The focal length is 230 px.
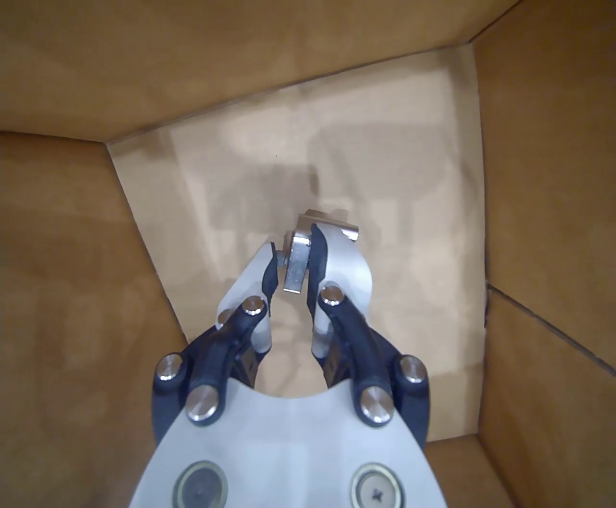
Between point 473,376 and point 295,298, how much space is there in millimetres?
156

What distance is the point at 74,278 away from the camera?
107 mm

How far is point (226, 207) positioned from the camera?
14.2 centimetres

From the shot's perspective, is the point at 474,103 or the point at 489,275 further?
the point at 489,275

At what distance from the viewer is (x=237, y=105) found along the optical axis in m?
0.12

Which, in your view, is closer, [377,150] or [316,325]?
[316,325]

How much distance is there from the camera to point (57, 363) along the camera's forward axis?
9.2 centimetres

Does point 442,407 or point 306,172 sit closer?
point 306,172

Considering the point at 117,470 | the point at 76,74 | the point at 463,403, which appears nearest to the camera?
the point at 76,74

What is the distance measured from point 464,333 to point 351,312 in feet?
0.43

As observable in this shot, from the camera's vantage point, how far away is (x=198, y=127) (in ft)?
0.42

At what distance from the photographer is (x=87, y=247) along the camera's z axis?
0.385 ft

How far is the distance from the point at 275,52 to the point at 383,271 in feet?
0.42

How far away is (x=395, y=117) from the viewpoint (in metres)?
0.12

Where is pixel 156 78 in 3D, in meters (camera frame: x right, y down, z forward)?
(-0.054, -0.063, 0.082)

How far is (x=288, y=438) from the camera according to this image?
51 mm

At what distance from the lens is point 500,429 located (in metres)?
0.15

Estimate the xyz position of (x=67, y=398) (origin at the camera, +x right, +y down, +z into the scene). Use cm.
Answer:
(-10.3, 6.8, 9.1)

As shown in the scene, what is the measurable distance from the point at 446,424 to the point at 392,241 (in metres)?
0.18

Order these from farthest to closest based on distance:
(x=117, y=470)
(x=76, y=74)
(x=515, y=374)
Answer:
(x=515, y=374), (x=117, y=470), (x=76, y=74)

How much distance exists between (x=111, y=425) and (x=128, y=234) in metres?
0.11

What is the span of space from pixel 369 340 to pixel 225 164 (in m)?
0.12

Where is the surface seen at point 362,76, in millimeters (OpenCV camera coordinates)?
(33, -89, 116)
